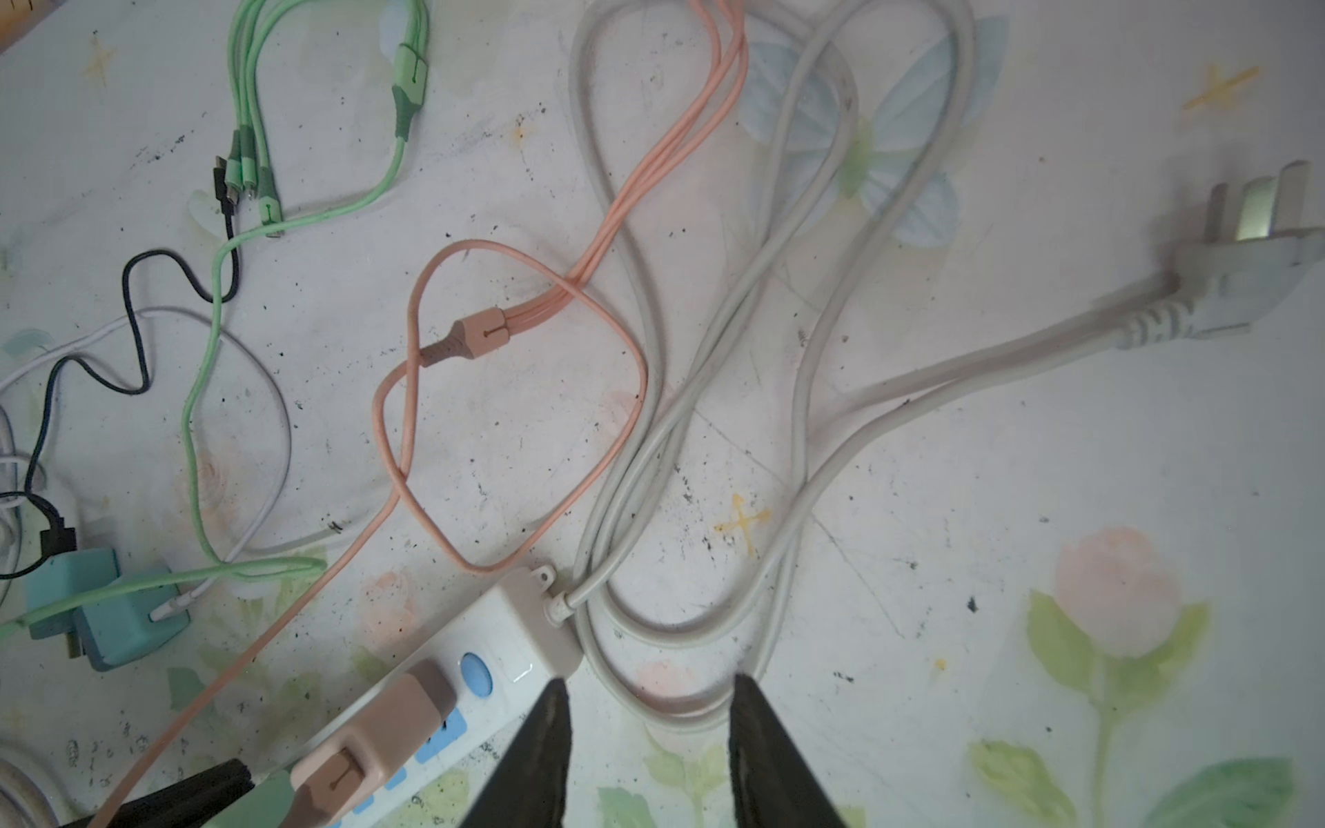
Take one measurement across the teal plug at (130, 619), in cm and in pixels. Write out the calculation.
True size ≈ 3.5 cm
Endpoints: (121, 595), (145, 654)
Apparent size = √((145 - 121)² + (654 - 595)²) = 64 px
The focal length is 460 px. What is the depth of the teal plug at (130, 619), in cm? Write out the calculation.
Depth = focal length × true size / apparent size = 460 × 3.5 / 64 = 25.2 cm
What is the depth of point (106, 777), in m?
0.31
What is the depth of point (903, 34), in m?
0.19
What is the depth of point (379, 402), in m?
0.22
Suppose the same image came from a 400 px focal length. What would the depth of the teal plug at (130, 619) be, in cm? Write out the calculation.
Depth = focal length × true size / apparent size = 400 × 3.5 / 64 = 21.9 cm
